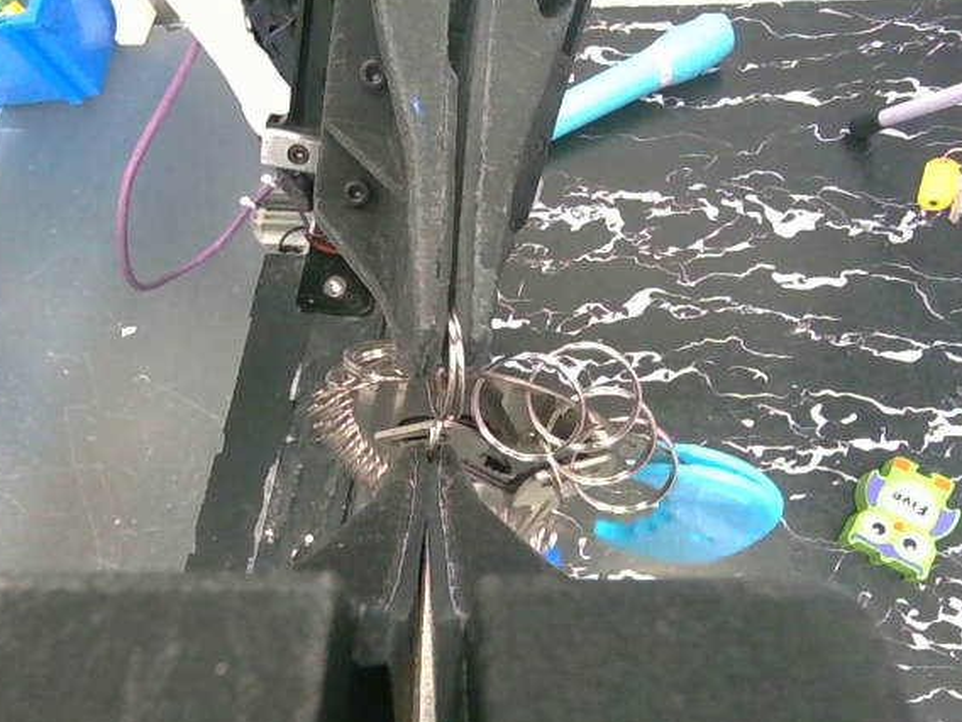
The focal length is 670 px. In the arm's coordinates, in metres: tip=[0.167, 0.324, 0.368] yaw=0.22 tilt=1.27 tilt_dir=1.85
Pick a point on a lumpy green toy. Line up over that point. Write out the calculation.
Lumpy green toy: pixel (903, 514)
Where the gripper would land: (517, 592)
Error right in the picture ≈ 0.252 m
Error up in the picture ≈ 0.043 m
Picture right, in the arm's axes = (cos(yaw), sin(yaw)) = (cos(0.22), sin(0.22)) = (0.976, 0.218)
Picture up, in the arm's axes = (-sin(yaw), cos(yaw)) = (-0.218, 0.976)
Move = error right · picture right + error up · picture up = 0.252 · (0.976, 0.218) + 0.043 · (-0.218, 0.976) = (0.237, 0.097) m
Target = tip + move = (0.167, 0.324) + (0.237, 0.097) = (0.404, 0.421) m
Distance to move = √(0.237² + 0.097²) = 0.256 m
Already lined up (within 0.02 m)? 0.256 ≥ 0.02, so no
